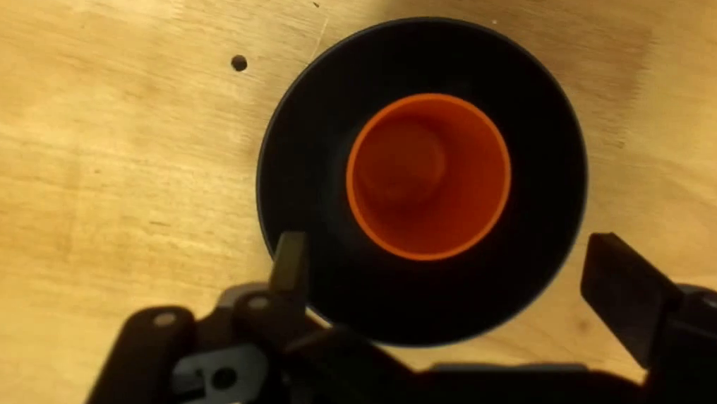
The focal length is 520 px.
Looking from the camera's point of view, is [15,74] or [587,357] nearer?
[15,74]

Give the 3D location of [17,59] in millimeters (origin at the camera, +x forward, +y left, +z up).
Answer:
(304, 202, 84)

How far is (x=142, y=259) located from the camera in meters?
0.33

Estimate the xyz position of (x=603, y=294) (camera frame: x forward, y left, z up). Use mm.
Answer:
(150, -70, -26)

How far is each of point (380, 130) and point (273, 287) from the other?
204 mm

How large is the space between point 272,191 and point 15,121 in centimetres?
17.2

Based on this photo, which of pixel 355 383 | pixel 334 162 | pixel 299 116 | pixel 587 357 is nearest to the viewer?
pixel 355 383

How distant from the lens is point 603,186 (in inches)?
13.39

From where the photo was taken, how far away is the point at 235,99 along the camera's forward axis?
0.32 meters

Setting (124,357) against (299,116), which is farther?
(299,116)

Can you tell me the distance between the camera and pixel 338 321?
10.87 inches

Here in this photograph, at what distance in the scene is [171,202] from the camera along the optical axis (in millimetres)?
325

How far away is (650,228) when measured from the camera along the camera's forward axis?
347 mm

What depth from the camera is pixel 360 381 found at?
0.276ft

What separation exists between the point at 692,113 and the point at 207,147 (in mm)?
310

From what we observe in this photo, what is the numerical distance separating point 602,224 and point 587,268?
20.5 cm

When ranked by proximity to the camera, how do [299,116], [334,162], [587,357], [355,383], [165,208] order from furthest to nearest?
[587,357] > [165,208] > [334,162] > [299,116] > [355,383]

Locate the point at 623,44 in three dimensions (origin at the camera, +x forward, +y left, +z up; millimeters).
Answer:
(325, -165, 99)

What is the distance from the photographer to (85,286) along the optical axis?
1.087ft

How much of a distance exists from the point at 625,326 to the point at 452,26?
0.16m

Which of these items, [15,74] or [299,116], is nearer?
[299,116]

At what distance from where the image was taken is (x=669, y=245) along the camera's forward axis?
35.0cm

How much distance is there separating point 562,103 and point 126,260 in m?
0.27
